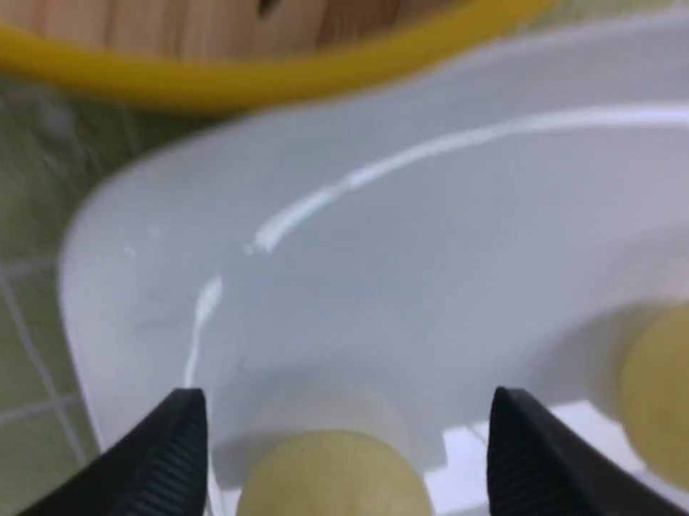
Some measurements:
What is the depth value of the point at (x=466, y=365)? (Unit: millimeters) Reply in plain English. The point at (x=466, y=365) sits 195mm from the camera.
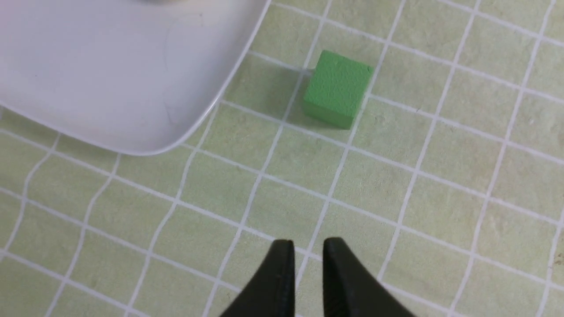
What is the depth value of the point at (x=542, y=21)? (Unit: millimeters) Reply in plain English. The point at (x=542, y=21) sits 286mm from the camera.
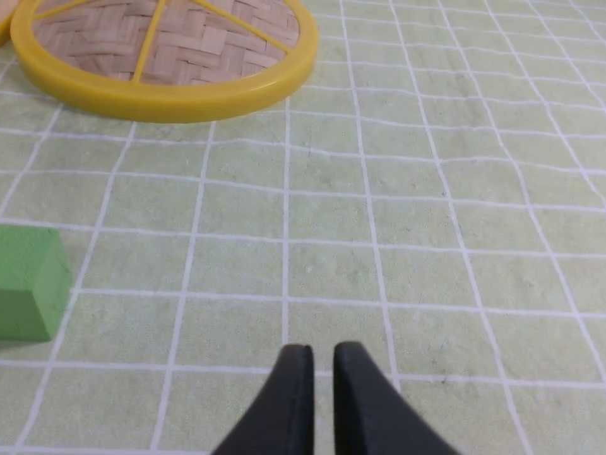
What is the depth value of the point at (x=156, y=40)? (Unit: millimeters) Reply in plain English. The point at (x=156, y=40) sits 393mm from the camera.
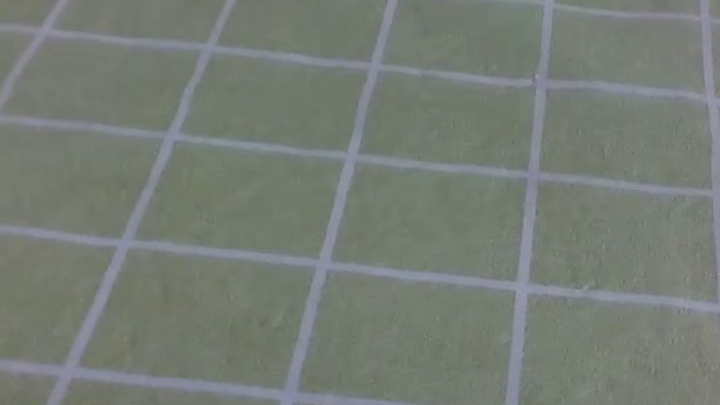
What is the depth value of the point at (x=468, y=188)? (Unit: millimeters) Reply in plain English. The point at (x=468, y=188) sits 323mm from the camera.
